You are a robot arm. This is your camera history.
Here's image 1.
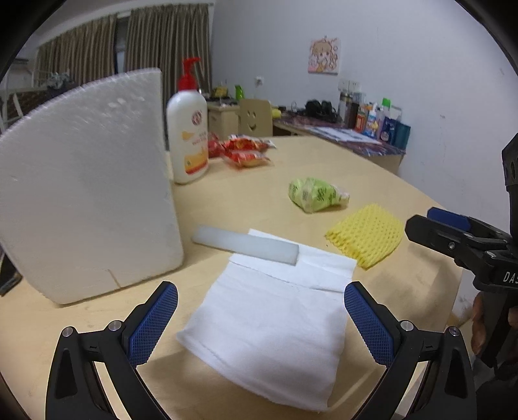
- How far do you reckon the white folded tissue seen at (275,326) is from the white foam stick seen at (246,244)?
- Looks like 8.5 cm.
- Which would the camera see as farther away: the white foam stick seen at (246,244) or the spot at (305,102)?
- The spot at (305,102), it's more distant.
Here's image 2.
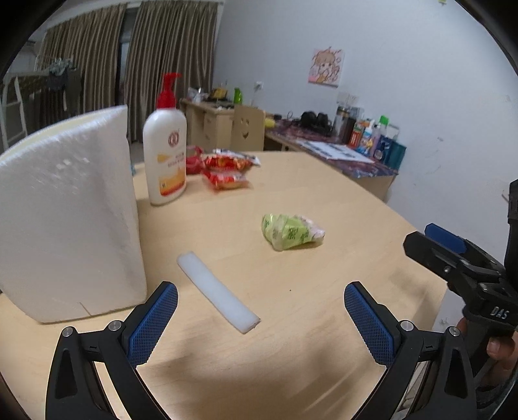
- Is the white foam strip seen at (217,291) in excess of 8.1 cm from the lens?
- yes
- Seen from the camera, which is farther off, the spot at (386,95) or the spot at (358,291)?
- The spot at (386,95) is further.
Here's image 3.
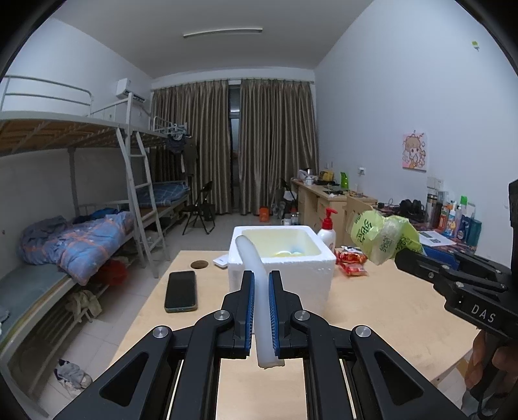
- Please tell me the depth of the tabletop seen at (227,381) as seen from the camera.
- It's about 23.6 cm away.
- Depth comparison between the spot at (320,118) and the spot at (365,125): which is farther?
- My answer is the spot at (320,118).
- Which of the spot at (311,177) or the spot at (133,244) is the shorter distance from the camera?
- Going with the spot at (133,244).
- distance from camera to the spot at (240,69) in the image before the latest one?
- Looks like 193.6 cm.
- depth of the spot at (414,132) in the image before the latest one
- Roughly 72.9 cm.
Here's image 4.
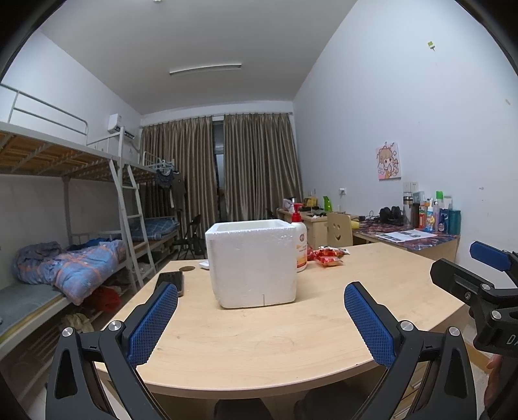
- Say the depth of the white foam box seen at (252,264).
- I'd say 37.3 cm.
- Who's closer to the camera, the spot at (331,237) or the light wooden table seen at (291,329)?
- I'd say the light wooden table seen at (291,329).
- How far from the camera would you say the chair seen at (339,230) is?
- Roughly 125.5 cm from the viewpoint.
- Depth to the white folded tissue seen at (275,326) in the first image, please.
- Looks like 13.4 cm.
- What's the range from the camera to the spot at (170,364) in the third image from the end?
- 12.1 cm.
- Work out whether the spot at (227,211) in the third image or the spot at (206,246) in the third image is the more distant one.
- That's the spot at (227,211) in the third image.
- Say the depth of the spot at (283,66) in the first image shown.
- Maybe 135.5 cm.
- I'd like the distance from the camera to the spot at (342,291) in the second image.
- I'd say 21.3 cm.
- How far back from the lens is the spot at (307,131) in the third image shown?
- Close to 347.3 cm.
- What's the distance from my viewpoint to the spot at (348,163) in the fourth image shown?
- Close to 205.6 cm.
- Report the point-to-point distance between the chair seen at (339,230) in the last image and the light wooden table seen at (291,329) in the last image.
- It comes to 107.4 cm.
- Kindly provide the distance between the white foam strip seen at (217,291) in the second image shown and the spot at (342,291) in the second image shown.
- Estimated: 14.2 cm.
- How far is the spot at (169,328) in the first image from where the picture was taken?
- Roughly 12.4 cm from the viewpoint.
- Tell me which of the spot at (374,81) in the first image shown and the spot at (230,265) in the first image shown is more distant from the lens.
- The farther one is the spot at (374,81) in the first image shown.
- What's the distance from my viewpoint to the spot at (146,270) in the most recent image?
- Around 203.2 cm.
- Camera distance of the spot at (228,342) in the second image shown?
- The depth is 15.0 cm.
